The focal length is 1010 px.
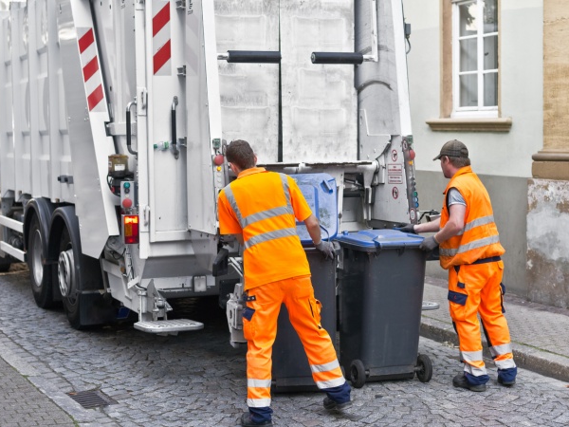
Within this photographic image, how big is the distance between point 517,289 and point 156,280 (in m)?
3.83

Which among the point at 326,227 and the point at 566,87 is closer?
the point at 326,227

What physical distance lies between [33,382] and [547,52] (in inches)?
202

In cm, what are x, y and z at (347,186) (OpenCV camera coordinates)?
(45, -19, 722)

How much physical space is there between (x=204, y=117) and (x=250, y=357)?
1.61 m

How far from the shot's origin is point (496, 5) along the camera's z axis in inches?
382

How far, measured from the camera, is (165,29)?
21.6 feet

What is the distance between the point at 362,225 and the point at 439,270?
3.22 m

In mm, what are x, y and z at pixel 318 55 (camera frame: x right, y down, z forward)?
(231, -1083, 6960)

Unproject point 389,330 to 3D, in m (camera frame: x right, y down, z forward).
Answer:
(0.63, 0.70, 6.11)

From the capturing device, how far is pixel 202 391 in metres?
6.25

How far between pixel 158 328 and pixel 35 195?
10.8 feet

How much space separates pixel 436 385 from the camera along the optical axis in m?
6.25

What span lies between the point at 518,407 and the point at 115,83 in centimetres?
349

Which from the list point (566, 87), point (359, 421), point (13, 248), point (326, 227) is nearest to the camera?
point (359, 421)

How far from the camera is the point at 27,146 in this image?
374 inches

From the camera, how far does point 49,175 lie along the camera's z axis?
868 cm

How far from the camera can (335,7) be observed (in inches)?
278

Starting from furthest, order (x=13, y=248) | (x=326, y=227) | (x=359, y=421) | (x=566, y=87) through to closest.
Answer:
(x=13, y=248), (x=566, y=87), (x=326, y=227), (x=359, y=421)

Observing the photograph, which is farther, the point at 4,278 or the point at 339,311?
the point at 4,278

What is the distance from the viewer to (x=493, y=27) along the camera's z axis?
9.78 m

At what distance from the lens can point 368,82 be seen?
713 cm

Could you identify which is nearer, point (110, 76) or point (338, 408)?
point (338, 408)
